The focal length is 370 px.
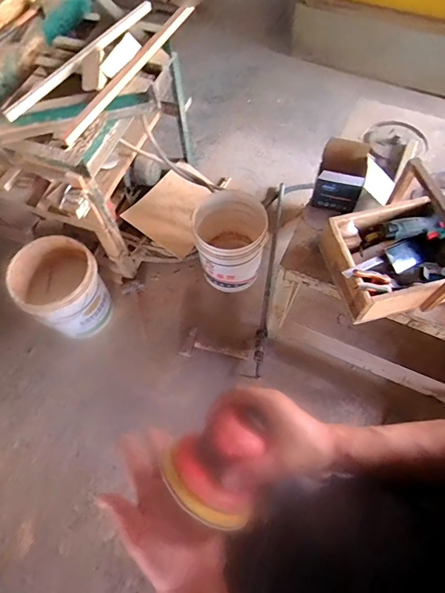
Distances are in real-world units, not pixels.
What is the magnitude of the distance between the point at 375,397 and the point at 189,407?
2.461 ft

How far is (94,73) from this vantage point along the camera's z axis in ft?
3.727

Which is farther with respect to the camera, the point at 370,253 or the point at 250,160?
the point at 250,160

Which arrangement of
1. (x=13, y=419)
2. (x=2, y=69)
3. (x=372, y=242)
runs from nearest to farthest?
(x=372, y=242) → (x=2, y=69) → (x=13, y=419)

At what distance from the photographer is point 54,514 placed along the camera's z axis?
130.3 centimetres

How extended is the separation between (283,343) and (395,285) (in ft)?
2.202

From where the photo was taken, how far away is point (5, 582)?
1.236 meters

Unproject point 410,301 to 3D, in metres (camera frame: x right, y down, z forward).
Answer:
(0.459, 0.012, 0.902)

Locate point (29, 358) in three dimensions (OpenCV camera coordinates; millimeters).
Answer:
(-816, 264, 1559)

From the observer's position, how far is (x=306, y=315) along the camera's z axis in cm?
163.4

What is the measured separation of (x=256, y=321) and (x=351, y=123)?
0.874 meters

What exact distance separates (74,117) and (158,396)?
1.045 m

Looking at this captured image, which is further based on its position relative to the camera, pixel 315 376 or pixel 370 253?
pixel 315 376

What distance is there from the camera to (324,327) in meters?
1.627

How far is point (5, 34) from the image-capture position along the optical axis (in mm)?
1181

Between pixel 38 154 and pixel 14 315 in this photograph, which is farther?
pixel 14 315

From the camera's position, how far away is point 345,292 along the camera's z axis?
1005 mm

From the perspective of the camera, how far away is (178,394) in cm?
154.8

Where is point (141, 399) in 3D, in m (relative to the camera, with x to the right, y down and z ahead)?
(-0.324, 0.414, 1.476)

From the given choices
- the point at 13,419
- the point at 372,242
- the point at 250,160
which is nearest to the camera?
the point at 372,242

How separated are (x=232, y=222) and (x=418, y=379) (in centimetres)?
96.6

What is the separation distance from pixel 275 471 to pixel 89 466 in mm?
1199

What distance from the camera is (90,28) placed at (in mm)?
1412
